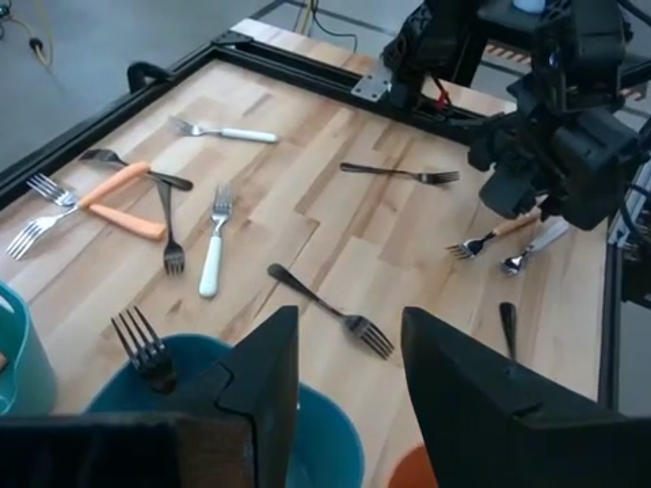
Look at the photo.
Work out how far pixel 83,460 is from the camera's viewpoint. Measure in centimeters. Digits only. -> 3.5
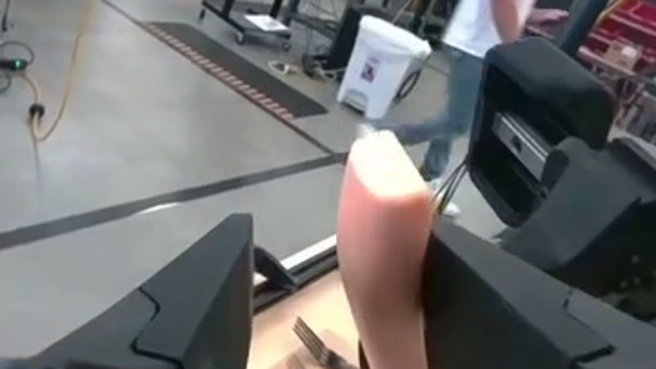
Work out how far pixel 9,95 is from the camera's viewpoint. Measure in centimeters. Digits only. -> 249.6
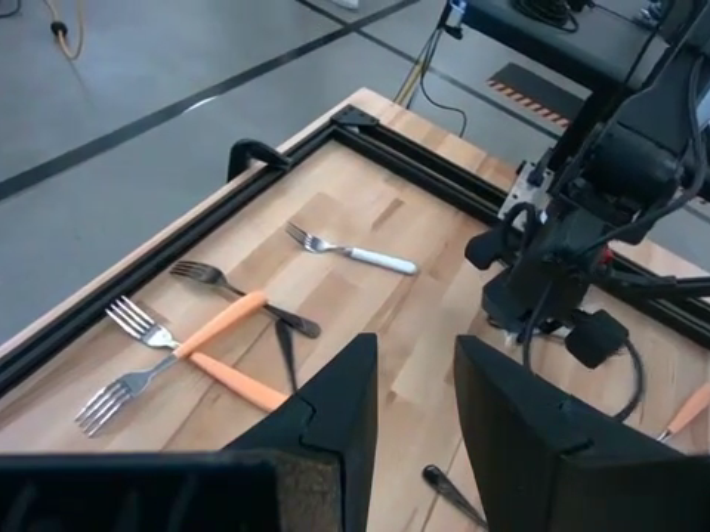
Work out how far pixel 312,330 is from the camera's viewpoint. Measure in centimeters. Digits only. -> 51.7
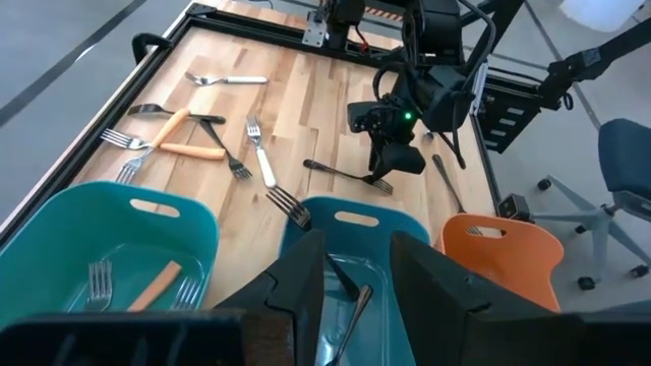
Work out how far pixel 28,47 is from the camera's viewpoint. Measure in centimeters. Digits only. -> 189.1
